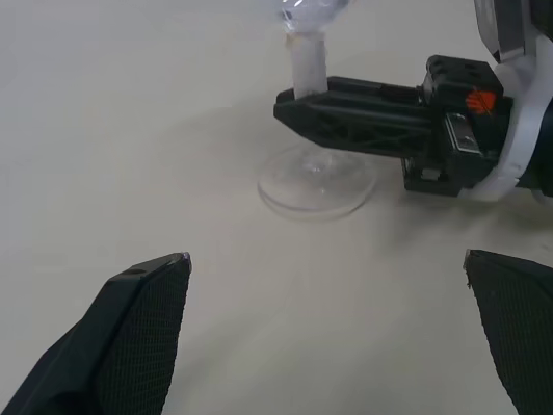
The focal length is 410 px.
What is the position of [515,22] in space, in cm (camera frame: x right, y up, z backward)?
(9.1, 7.1, -15.5)

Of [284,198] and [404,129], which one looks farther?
[284,198]

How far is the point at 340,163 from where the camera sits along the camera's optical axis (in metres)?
0.28

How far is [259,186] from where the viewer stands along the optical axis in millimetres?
256

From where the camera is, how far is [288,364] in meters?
0.17

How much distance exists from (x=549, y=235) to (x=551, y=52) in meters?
0.12

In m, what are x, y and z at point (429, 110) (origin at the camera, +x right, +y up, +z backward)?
(0.072, 0.046, -0.193)

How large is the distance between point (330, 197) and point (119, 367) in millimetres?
198

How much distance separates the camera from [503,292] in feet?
0.27

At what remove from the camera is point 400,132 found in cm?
19.2

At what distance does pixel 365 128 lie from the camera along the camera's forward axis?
0.636 ft

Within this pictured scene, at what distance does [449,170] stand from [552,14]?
2.69 inches

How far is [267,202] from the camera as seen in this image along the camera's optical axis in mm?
247

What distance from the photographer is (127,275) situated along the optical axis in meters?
0.08

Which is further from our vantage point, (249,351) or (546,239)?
(546,239)

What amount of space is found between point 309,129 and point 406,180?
2.45 inches

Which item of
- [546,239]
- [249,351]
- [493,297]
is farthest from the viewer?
[546,239]

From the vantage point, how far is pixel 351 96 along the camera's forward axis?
0.20 meters

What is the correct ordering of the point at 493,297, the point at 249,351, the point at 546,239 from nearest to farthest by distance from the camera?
the point at 493,297 → the point at 249,351 → the point at 546,239

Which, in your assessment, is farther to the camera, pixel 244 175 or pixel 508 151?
pixel 244 175

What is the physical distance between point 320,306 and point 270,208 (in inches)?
2.81

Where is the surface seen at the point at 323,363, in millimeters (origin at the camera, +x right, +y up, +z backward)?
(20, -65, -169)

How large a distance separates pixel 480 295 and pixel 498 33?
11.7cm
